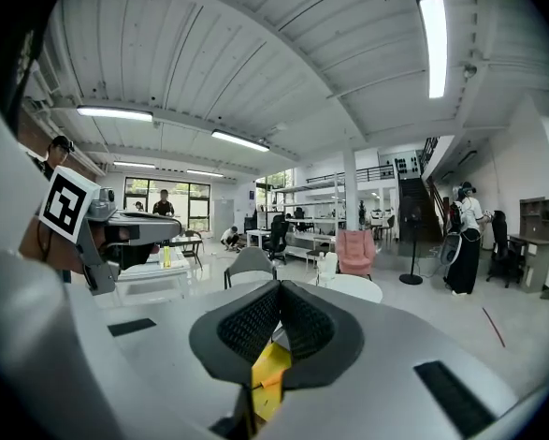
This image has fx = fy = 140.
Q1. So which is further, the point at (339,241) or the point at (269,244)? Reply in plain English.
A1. Looking at the point at (339,241) and the point at (269,244), the one further back is the point at (269,244).

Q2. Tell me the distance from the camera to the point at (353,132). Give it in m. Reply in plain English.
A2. The camera sees the point at (353,132) at a depth of 2.46 metres.

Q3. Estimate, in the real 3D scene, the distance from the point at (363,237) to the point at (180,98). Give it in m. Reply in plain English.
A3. The real-world distance between the point at (363,237) and the point at (180,98) is approximately 3.91 metres.

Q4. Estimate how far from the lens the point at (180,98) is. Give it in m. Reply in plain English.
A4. From the lens, the point at (180,98) is about 1.54 metres away.

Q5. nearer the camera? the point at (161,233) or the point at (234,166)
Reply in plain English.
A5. Of the two, the point at (161,233) and the point at (234,166), the one nearest the camera is the point at (161,233).

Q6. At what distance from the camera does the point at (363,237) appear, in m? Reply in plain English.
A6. The camera sees the point at (363,237) at a depth of 2.37 metres.

